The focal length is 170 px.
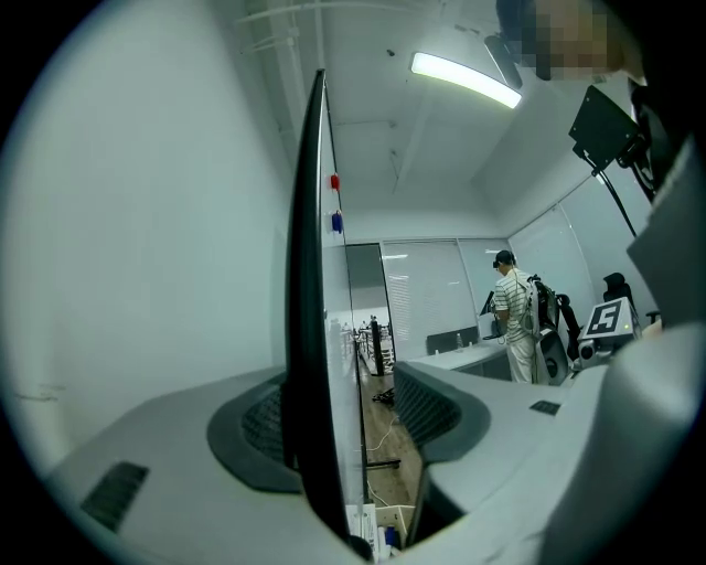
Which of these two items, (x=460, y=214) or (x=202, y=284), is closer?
(x=202, y=284)

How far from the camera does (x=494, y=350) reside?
1.392 metres

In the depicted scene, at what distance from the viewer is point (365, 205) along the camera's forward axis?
7.717 ft

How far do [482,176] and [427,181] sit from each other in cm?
119.5

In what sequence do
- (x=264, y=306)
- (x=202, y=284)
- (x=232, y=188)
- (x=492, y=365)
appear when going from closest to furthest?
(x=202, y=284)
(x=232, y=188)
(x=264, y=306)
(x=492, y=365)

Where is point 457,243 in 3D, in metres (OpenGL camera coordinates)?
(1.566, 0.565, -2.245)

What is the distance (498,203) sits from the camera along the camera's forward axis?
2.314 m

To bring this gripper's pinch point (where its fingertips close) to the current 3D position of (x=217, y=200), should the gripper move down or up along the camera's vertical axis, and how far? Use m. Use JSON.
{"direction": "up", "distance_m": 0.478}

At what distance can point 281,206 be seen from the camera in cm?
165.5

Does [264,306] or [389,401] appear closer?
[264,306]

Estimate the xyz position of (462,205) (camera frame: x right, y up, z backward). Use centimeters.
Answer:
(188.3, 129.3, -242.6)

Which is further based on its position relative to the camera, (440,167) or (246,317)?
(440,167)

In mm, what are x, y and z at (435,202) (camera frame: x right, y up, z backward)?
(1334, 1279, -2413)

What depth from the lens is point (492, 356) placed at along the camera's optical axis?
1.274 m

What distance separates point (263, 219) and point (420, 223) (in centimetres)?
207.0

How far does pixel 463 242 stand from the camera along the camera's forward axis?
225.3cm

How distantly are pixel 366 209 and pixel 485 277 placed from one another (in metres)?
2.074

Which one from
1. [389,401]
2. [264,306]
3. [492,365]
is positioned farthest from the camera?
[389,401]

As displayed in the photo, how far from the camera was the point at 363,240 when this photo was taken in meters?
2.188

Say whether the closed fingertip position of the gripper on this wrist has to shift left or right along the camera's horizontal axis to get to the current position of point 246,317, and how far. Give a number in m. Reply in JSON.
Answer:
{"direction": "left", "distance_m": 0.671}

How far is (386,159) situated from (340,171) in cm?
73.3

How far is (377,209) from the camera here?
2341 mm

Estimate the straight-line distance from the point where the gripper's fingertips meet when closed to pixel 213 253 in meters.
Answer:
0.917

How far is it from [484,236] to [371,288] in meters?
2.074

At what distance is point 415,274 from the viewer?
6.932 feet

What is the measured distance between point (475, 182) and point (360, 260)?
2882mm

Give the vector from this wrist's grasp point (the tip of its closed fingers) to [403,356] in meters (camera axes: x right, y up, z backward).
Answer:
(0.584, -0.859, -1.726)
